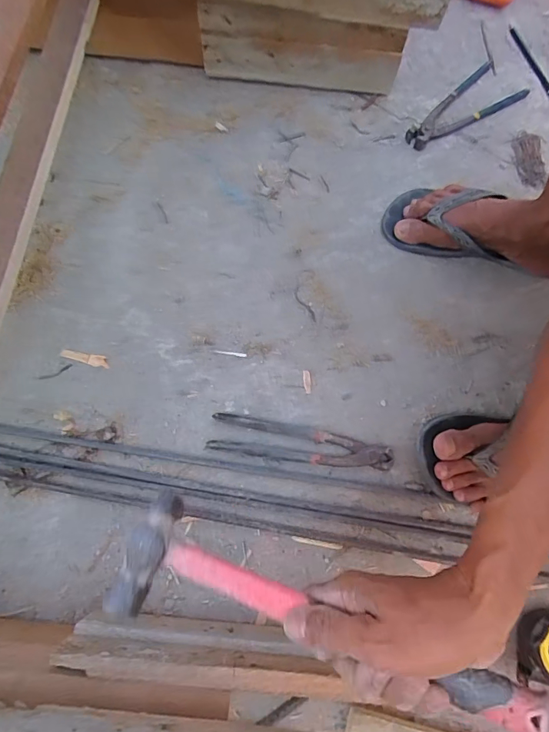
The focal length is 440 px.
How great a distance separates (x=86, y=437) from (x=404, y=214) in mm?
519

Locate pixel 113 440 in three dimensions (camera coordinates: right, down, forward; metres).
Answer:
(-0.197, 0.091, 0.532)

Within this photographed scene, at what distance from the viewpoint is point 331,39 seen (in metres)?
0.61

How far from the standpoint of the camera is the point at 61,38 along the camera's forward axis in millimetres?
520

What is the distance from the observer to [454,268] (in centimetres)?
62.4

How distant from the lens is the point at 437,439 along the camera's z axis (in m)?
0.49

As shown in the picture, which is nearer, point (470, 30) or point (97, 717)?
point (97, 717)

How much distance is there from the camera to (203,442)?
0.54 m

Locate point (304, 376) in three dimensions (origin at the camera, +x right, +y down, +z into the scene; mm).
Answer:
(38, 13, 565)

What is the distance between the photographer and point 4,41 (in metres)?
0.38

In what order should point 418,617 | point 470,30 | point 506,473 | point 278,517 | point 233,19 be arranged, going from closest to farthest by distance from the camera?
point 418,617, point 506,473, point 278,517, point 233,19, point 470,30

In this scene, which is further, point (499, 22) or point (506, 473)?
point (499, 22)

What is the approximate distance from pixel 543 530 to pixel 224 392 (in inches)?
14.57

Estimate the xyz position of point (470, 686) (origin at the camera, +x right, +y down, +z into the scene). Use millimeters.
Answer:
(129, 210, 286)

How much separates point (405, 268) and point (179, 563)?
18.99 inches

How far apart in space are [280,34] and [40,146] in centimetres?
35.9

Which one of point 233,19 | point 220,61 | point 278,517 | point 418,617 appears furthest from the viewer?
point 220,61

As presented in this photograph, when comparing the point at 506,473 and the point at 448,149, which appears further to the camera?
the point at 448,149

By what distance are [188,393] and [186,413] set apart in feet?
0.08

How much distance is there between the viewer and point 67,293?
579 mm

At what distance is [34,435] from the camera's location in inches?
20.82

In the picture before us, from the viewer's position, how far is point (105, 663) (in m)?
0.38

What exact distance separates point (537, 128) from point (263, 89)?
1.410ft
